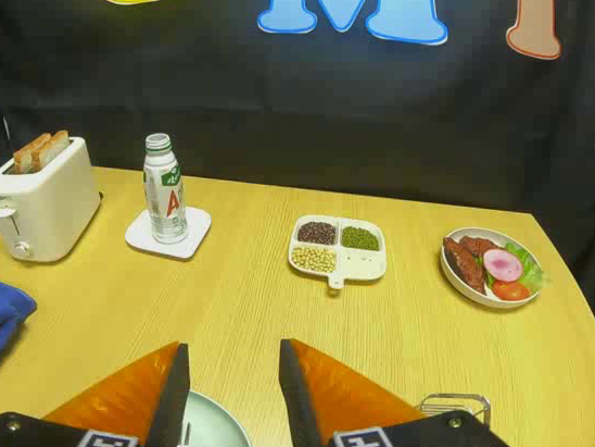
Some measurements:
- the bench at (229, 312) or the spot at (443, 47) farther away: The spot at (443, 47).
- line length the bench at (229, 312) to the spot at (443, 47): 0.633 m.
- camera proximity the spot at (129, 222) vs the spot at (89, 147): The spot at (129, 222).
